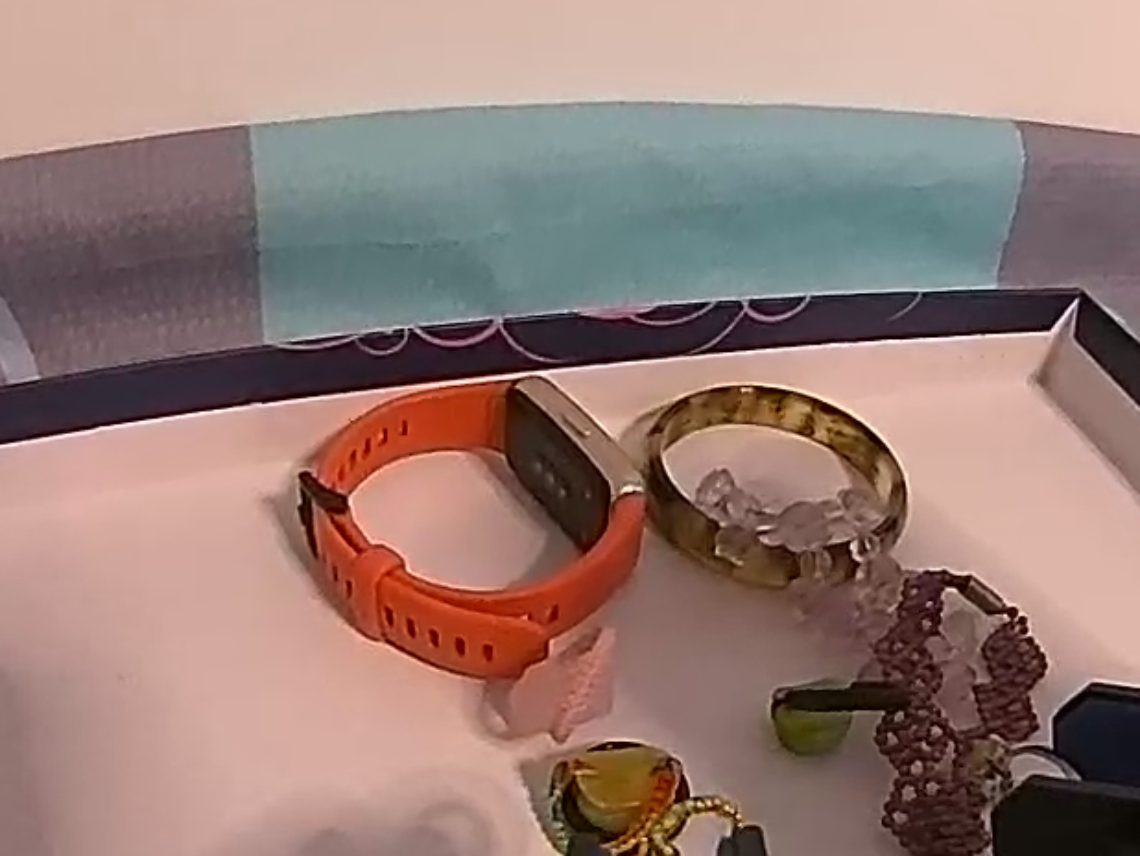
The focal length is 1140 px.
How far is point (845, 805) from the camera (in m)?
0.201
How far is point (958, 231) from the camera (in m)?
0.370
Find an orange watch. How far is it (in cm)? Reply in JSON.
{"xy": [486, 631], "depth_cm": 20.0}
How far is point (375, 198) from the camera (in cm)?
28.8
